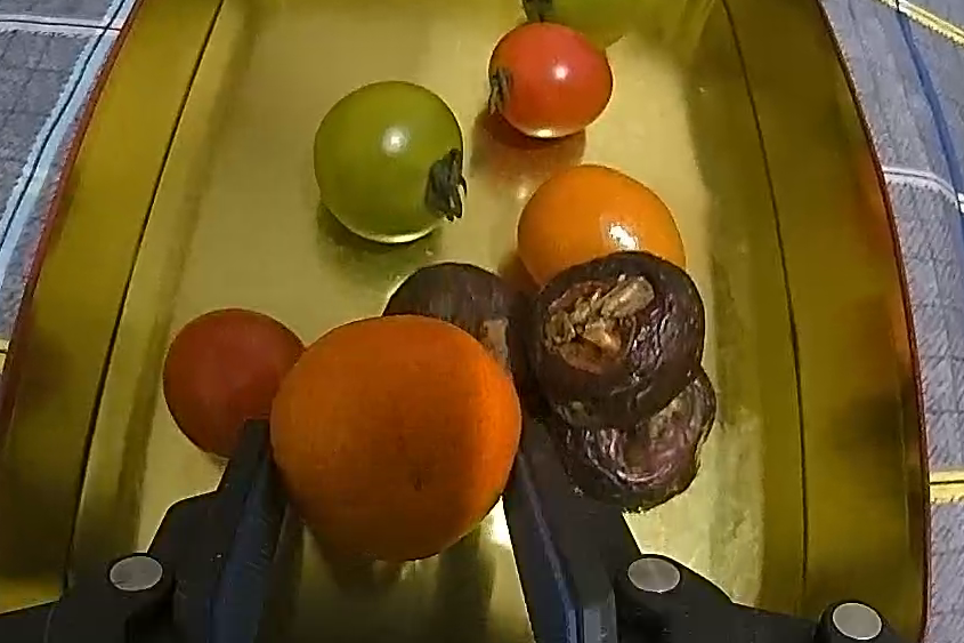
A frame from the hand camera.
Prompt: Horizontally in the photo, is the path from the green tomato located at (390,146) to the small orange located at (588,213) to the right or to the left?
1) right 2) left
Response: 1

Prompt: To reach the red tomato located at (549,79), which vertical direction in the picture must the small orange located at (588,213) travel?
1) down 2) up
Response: 2

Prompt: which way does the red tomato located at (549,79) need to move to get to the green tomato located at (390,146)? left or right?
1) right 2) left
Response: 2

